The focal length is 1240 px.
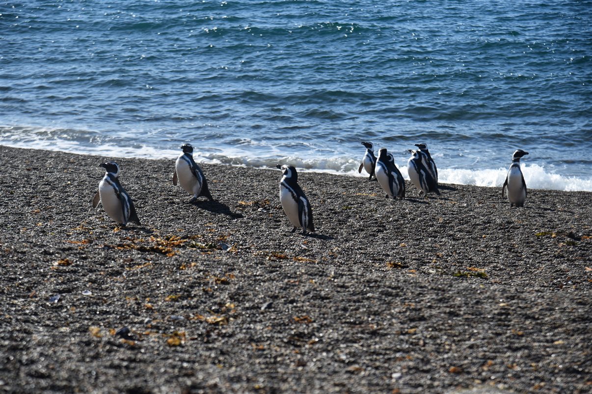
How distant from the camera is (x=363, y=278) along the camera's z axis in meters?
10.1

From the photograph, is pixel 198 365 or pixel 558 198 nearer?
pixel 198 365

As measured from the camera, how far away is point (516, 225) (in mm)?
15187

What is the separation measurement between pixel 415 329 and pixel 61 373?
2645 millimetres

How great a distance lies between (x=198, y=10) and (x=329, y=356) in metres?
49.5

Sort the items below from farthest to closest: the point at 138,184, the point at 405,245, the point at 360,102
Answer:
the point at 360,102 > the point at 138,184 > the point at 405,245

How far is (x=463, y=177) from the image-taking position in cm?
2405

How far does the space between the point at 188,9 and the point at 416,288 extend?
47.6 meters

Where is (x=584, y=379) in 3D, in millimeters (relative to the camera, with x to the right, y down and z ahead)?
(1628, 1032, 7023)

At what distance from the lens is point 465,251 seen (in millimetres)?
13469

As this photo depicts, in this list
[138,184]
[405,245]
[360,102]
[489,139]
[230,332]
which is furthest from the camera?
[360,102]

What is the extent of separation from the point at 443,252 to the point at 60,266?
186 inches

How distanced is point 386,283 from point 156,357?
313cm

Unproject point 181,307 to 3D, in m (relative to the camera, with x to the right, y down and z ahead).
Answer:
(-0.82, 0.79, 8.89)

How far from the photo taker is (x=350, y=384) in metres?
6.76

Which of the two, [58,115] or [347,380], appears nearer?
[347,380]

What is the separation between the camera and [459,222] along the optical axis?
611 inches

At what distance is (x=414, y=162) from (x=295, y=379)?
13.8 metres

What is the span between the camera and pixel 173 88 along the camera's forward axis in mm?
38687

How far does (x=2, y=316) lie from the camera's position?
825 cm

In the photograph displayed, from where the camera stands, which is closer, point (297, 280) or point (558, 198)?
point (297, 280)

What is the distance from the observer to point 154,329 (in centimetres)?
820

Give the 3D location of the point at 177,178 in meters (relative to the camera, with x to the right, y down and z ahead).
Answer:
(-1.71, -0.27, 18.00)
